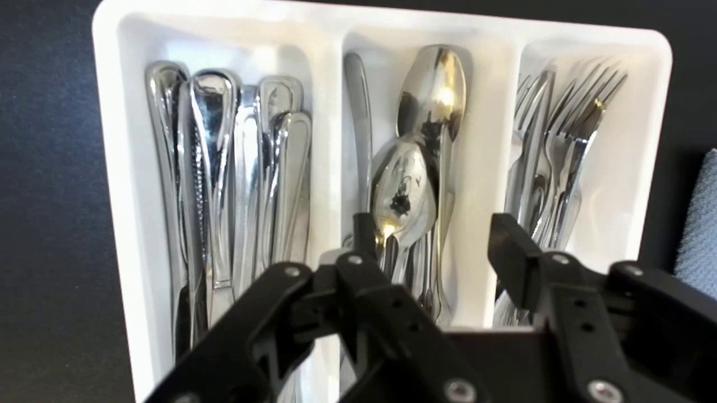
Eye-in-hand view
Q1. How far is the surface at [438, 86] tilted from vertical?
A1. around 64 deg

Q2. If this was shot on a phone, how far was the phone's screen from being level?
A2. around 17 deg

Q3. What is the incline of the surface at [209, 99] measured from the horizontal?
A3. around 7 deg

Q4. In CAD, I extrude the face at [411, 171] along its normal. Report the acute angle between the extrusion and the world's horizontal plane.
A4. around 88 deg

